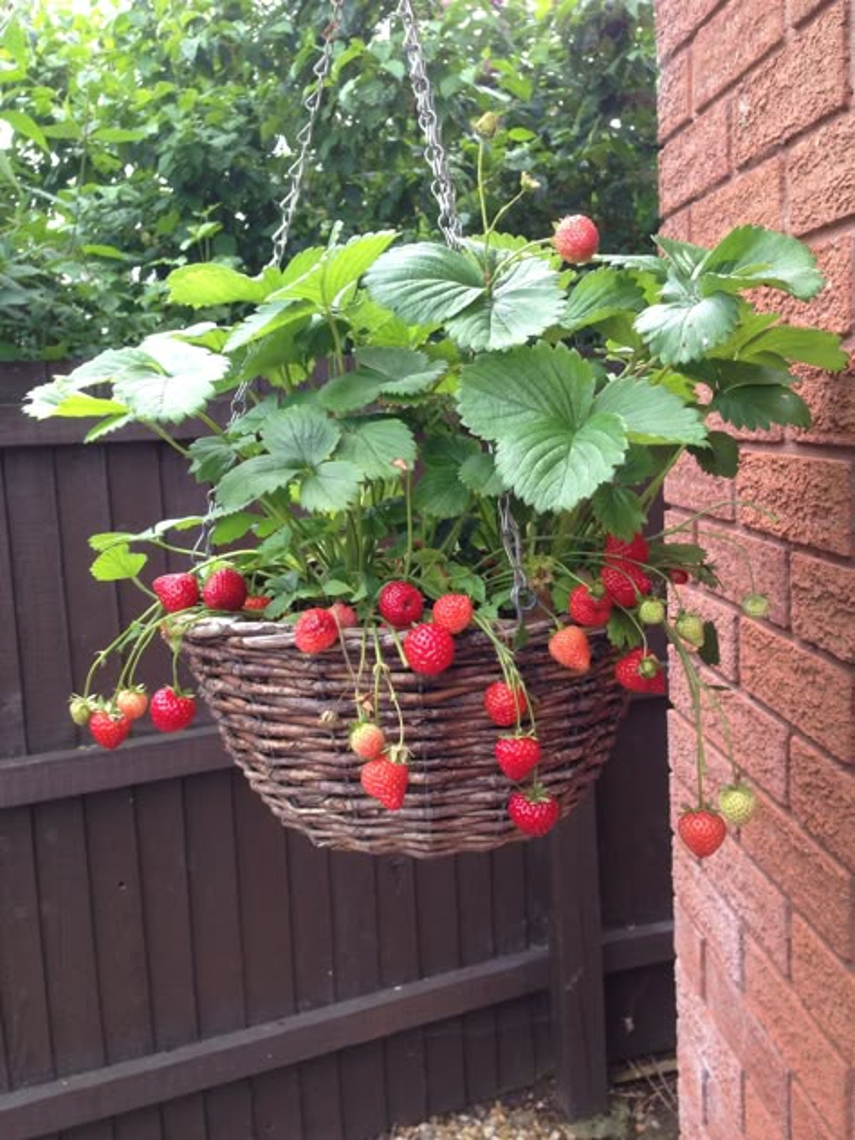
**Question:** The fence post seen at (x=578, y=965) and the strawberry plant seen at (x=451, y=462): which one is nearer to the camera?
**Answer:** the strawberry plant

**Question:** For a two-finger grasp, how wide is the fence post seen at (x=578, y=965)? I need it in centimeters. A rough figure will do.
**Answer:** 8cm

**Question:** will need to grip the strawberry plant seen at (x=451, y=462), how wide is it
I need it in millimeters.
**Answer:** 618mm

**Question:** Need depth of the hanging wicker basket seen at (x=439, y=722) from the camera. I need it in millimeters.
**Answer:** 1240mm

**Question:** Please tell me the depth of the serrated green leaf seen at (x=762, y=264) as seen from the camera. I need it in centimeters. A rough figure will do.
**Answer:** 118cm

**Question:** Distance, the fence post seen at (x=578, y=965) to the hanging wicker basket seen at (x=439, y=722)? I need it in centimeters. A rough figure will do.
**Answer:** 159cm

